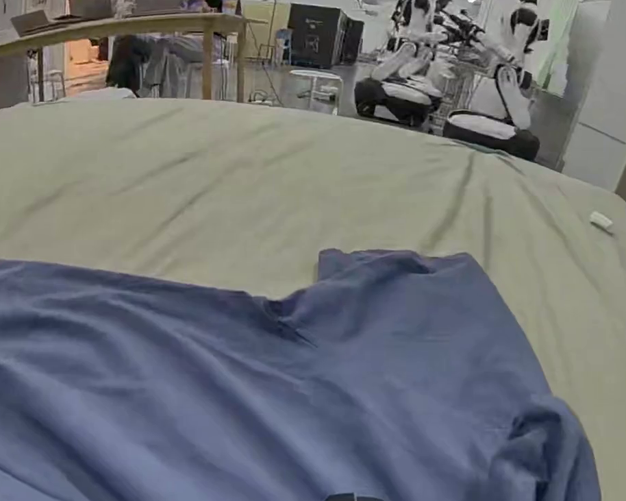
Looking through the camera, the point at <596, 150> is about 241.2 cm away.
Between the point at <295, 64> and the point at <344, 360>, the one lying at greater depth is the point at <295, 64>.
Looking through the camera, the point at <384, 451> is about 17.5 cm away.
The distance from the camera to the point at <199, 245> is 34.5 cm.
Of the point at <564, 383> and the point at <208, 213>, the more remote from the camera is the point at <208, 213>.
